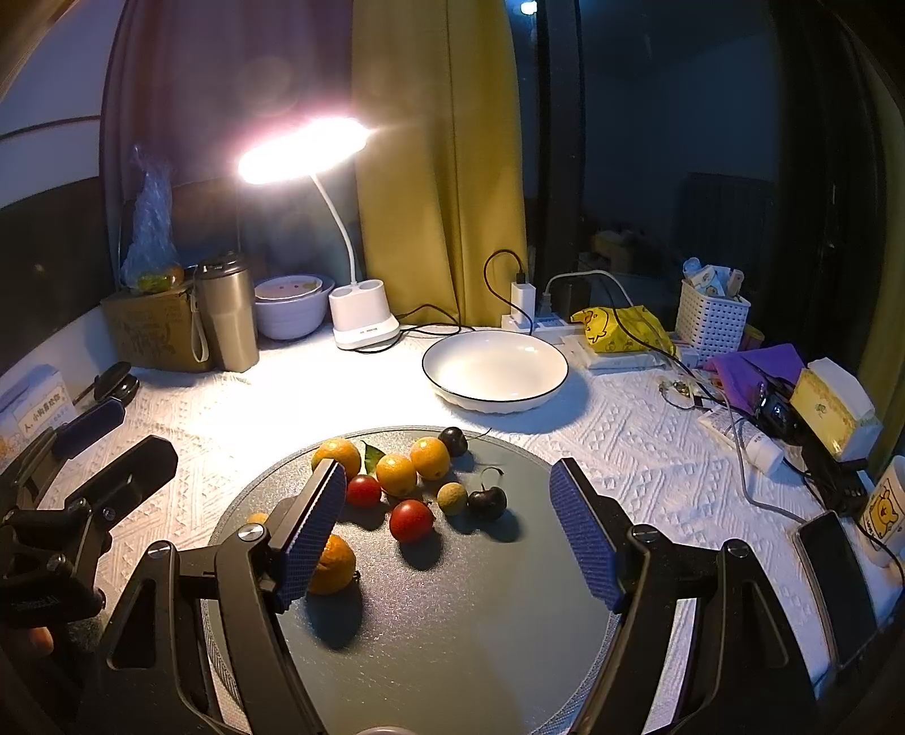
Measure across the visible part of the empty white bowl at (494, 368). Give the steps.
Real size ≈ 17.4 cm
Edges: (423, 368), (568, 374)
Size in the image = √((568 − 423)² + (374 − 368)²) = 145 px
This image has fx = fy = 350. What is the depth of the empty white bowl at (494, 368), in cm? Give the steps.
Distance = focal length × real size / size in the image = 350 × 17.4 / 145 = 42.0 cm
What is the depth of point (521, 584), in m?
0.20
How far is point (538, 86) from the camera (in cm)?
42.7
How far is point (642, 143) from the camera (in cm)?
45.8
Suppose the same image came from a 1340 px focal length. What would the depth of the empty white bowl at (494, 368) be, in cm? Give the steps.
Distance = focal length × real size / size in the image = 1340 × 17.4 / 145 = 160.8 cm
